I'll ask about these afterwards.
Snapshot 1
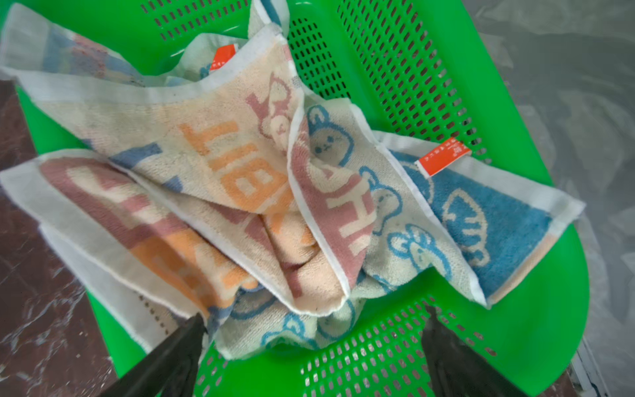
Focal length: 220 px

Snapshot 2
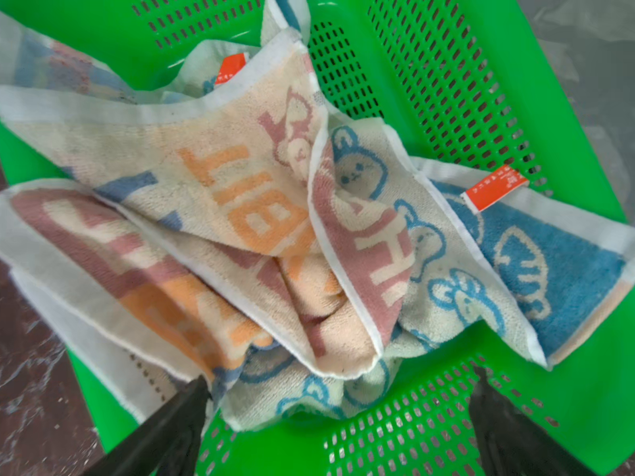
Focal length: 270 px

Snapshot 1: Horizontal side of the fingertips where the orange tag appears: right
